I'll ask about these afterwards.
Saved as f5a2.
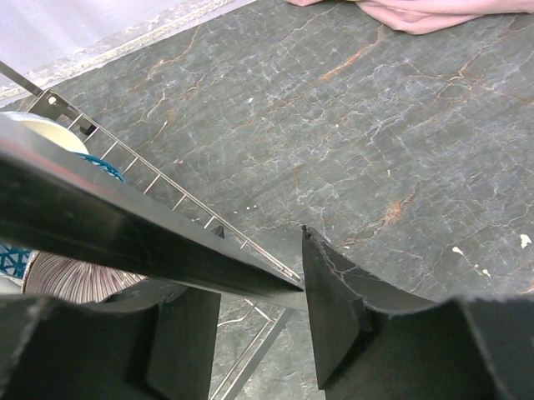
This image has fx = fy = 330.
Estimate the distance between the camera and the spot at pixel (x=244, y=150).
34.8cm
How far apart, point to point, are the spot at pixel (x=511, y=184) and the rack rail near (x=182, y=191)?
30.3cm
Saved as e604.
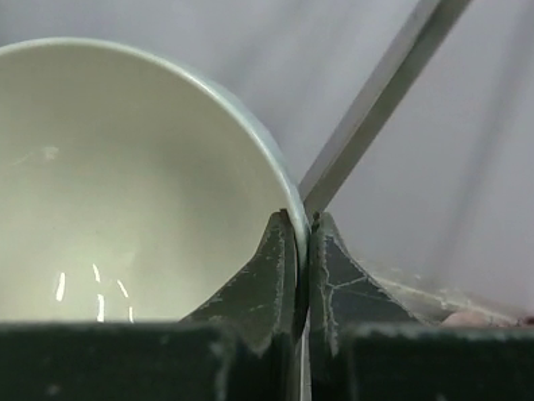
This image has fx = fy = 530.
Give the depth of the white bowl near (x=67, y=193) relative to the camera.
16.7cm
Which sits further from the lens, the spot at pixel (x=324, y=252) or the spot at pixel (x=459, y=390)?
the spot at pixel (x=324, y=252)
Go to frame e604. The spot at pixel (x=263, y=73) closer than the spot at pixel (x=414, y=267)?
yes
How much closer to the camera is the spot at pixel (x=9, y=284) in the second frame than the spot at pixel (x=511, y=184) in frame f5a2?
9.7cm
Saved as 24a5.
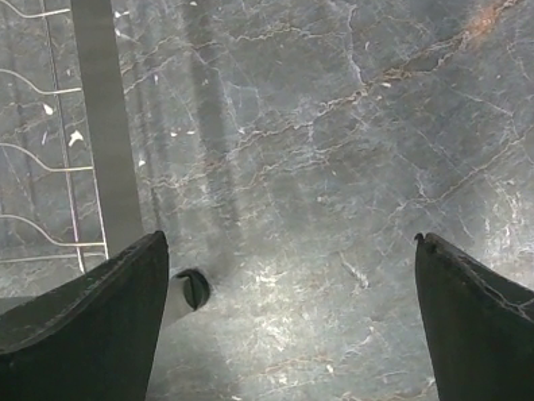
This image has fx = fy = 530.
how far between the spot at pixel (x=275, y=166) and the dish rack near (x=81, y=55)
13.3cm
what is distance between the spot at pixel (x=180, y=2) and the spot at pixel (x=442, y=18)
13.8cm
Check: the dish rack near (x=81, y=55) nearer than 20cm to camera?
no
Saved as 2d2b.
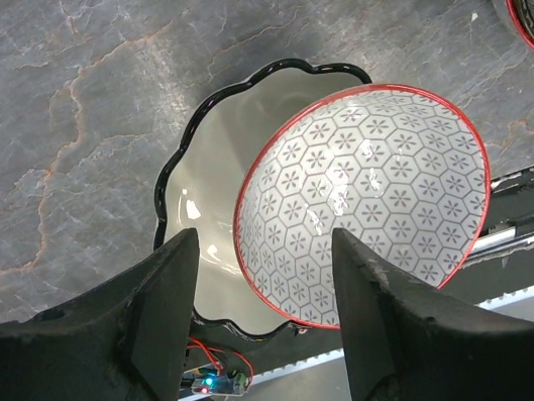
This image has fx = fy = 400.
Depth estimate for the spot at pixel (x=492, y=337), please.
4.4cm
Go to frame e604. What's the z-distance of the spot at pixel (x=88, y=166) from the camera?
16.4cm
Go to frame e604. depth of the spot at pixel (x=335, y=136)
28.5cm
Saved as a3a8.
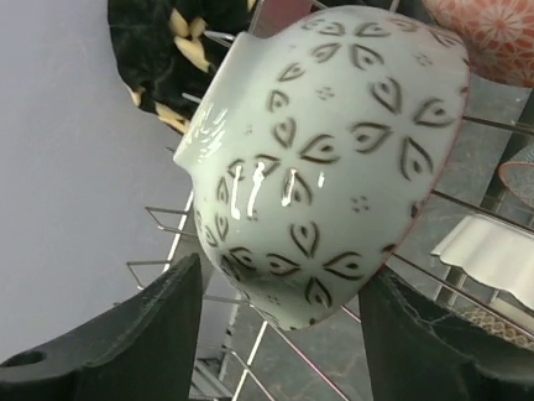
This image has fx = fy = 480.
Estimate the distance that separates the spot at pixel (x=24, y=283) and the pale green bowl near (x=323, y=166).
72.3cm
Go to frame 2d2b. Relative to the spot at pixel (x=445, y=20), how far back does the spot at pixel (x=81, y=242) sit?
5.0cm
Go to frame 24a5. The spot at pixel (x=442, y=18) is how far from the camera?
24.3cm
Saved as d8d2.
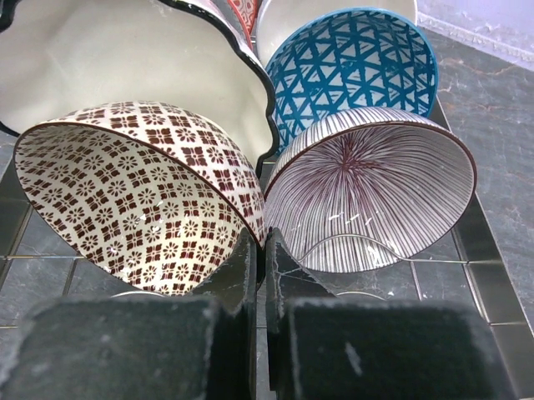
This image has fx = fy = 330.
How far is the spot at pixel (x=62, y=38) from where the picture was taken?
15.3cm
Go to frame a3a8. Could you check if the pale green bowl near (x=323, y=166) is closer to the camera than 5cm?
no
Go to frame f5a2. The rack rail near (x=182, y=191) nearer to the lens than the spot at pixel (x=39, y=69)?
yes
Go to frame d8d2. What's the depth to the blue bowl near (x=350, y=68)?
23.8cm
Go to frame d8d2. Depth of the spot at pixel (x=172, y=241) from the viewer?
19.2cm
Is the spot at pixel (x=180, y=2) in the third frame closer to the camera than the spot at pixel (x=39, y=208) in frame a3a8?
yes
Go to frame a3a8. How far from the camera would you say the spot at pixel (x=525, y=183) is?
35.0cm
